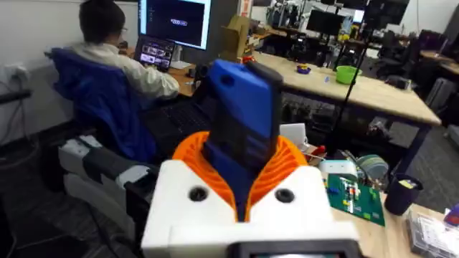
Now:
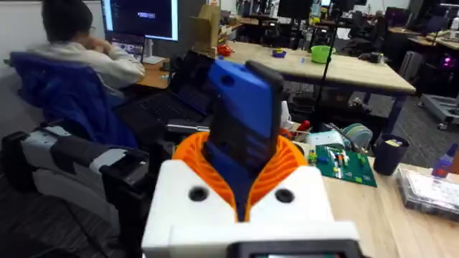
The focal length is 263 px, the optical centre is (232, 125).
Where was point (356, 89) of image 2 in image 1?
[379, 115]
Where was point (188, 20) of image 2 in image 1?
[218, 29]
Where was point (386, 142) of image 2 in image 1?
[400, 182]
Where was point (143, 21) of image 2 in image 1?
[174, 28]
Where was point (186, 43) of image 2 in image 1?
[213, 52]
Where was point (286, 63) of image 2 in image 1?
[309, 80]
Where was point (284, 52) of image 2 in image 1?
[308, 69]
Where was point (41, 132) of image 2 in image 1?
[76, 141]
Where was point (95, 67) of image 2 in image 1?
[125, 70]
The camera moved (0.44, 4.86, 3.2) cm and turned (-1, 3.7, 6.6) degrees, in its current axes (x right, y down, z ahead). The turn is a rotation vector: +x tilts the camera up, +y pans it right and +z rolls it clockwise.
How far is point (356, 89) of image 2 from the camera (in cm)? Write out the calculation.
Same point in image 1: (379, 115)
Lens distortion: small
With the camera's turn undone = (379, 115) rotated by (1, -3.7, -6.6) degrees = (355, 95)
Shift in y = 95 - 89 = 6 px, too small to triangulate
Estimated depth ≈ 208.7 cm
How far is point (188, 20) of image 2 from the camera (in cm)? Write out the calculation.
Same point in image 1: (218, 29)
Lens distortion: small
With the camera's turn undone = (218, 29) rotated by (1, -3.7, -6.6) degrees = (189, 26)
Shift in y = 26 - 20 = 6 px, too small to triangulate
Estimated depth ≈ 224.1 cm
